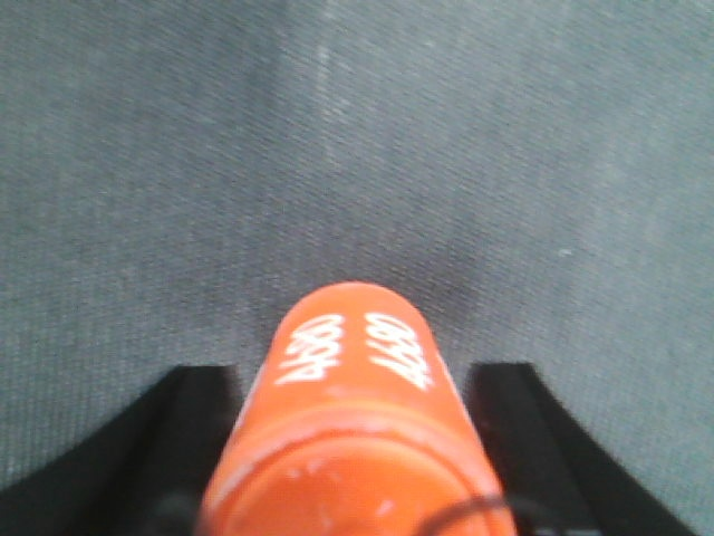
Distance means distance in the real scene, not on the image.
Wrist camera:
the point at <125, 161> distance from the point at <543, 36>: 11.5 centimetres
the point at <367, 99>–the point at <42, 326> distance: 11.0 centimetres
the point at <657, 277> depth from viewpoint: 15.4 centimetres
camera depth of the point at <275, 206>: 15.2 centimetres
